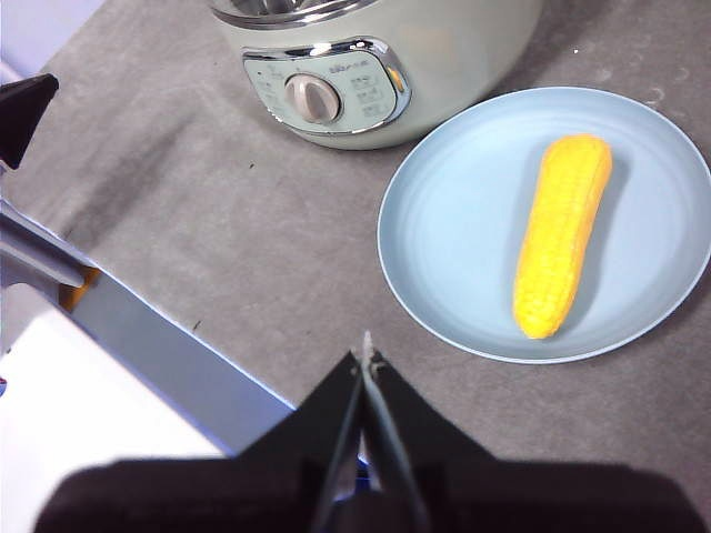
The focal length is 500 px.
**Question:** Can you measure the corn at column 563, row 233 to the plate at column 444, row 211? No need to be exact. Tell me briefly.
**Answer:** About 10cm.

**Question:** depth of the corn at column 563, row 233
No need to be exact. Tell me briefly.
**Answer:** Roughly 29cm from the viewpoint.

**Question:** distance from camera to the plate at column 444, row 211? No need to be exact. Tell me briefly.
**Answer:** Estimated at 36cm.

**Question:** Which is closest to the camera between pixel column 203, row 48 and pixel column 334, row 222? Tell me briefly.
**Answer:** That's pixel column 334, row 222.

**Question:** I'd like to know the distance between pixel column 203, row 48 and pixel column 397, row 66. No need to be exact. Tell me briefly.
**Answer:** About 36cm apart.

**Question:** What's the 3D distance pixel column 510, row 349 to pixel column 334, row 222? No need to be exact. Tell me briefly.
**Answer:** approx 17cm

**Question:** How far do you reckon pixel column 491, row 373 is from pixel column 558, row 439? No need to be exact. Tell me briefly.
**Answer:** The distance is about 5cm.

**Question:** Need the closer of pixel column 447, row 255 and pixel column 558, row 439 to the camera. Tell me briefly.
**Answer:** Pretty sure it's pixel column 558, row 439.

